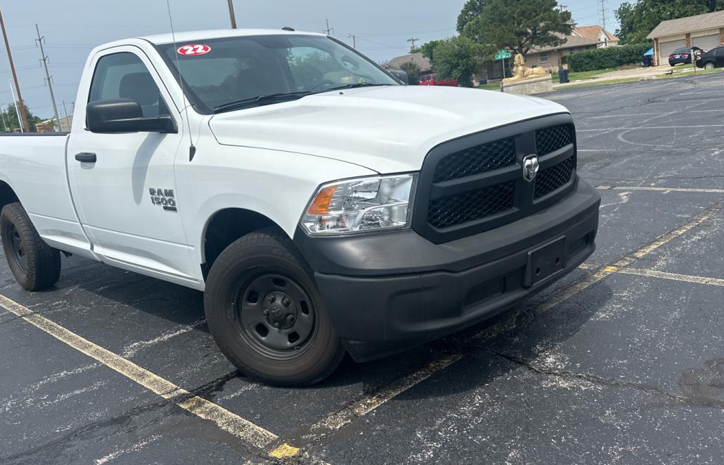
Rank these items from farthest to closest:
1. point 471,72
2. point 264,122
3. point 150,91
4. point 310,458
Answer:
point 471,72, point 150,91, point 264,122, point 310,458

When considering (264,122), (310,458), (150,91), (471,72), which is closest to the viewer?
(310,458)

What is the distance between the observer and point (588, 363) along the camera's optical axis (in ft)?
12.3

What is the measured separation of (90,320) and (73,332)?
0.86 ft

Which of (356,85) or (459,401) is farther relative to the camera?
(356,85)

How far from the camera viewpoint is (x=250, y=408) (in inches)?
144

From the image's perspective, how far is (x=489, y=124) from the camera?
3.48 m

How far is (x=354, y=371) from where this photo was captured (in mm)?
3954

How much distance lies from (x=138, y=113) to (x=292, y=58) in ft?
4.18

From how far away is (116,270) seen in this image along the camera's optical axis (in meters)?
7.08

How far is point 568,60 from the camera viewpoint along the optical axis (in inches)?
2733

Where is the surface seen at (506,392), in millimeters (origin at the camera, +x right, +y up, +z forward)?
(731, -812, 3534)

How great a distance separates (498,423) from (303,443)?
3.00 feet

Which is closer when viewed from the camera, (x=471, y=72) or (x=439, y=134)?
(x=439, y=134)

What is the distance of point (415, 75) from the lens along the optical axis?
59522 mm

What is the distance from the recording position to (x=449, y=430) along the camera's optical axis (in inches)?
128

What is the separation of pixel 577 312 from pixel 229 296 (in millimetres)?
2235

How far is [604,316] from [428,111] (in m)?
1.82

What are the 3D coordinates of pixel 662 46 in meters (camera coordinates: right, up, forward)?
(28.07, 17.40, 64.12)

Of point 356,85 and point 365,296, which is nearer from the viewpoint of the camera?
point 365,296

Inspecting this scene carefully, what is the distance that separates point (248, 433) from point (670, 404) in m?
2.00

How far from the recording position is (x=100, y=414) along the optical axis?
3807 mm

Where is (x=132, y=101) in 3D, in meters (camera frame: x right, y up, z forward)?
(-1.35, 0.78, 4.08)
